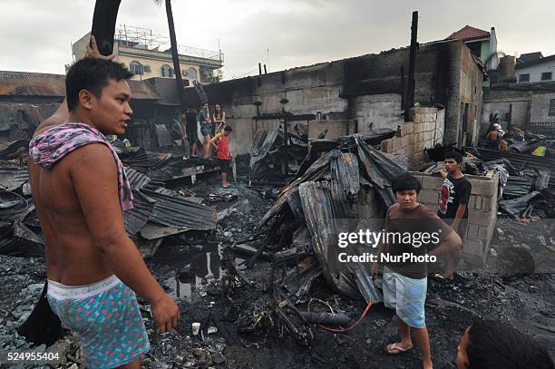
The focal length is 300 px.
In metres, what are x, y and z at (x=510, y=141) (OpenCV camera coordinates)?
(10.21, -1.87, 13.06)

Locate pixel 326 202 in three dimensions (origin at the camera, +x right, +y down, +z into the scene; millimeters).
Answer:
(715, 267, 4387)

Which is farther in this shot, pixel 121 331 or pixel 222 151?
pixel 222 151

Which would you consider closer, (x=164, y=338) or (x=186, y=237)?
(x=164, y=338)

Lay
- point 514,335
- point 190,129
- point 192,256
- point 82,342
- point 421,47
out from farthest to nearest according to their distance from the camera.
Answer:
point 190,129 > point 421,47 > point 192,256 > point 82,342 > point 514,335

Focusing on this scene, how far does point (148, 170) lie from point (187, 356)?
579 centimetres

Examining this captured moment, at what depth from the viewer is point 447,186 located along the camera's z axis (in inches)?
161

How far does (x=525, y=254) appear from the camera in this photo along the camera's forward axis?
4.89 meters

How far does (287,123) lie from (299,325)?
10.4 m

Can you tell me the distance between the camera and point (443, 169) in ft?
16.1

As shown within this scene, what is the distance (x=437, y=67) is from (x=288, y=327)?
861 cm

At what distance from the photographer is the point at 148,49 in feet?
100

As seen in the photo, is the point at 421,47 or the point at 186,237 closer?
the point at 186,237

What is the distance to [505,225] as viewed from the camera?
234 inches

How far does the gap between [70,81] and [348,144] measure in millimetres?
4444

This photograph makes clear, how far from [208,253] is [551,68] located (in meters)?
29.9

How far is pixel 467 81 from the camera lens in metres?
9.90

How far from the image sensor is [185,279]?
435 centimetres

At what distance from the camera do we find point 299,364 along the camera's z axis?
2.73m

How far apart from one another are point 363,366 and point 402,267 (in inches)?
39.1

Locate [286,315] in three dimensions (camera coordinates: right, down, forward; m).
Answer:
(0.09, 1.34, 3.05)

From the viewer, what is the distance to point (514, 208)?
21.4 ft

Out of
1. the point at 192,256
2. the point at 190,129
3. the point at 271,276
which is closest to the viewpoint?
the point at 271,276
